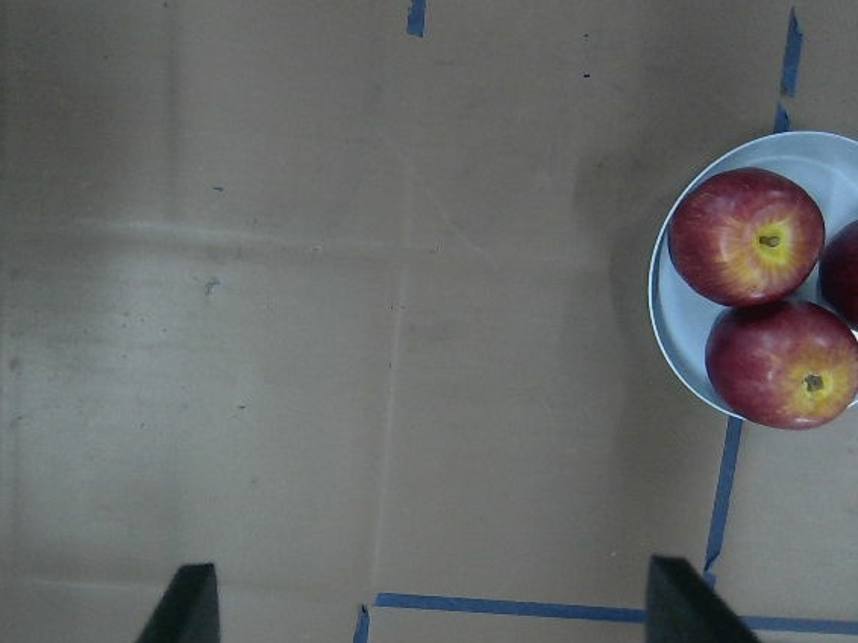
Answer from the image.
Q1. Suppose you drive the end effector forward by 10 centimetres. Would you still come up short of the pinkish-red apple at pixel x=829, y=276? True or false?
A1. True

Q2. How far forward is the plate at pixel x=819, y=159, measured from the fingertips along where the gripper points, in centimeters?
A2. 29.8

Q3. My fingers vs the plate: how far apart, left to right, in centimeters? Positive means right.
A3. +26.6

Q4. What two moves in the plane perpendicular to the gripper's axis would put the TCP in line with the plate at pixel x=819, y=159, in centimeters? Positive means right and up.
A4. +26.6, +12.8

